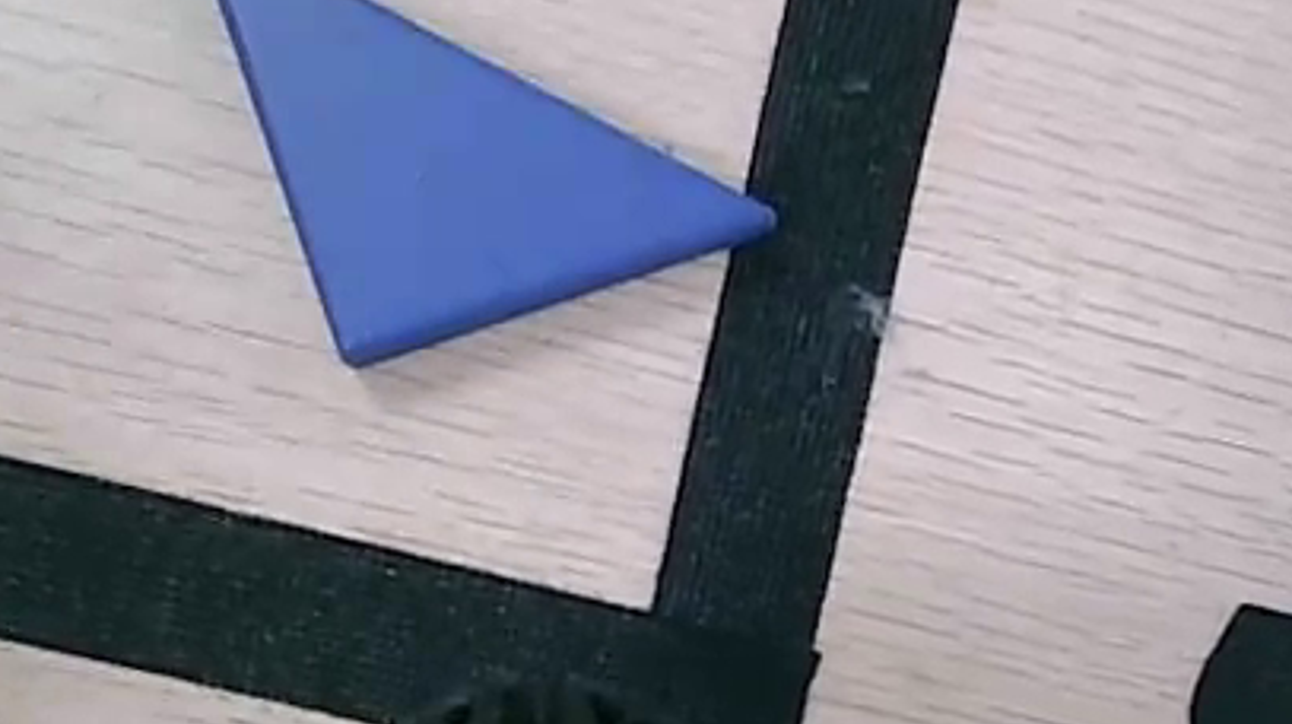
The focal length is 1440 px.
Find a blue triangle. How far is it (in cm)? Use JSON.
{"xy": [452, 188], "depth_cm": 14.7}
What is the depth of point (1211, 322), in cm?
16.3
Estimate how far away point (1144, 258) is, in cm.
16.2
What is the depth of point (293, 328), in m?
0.154
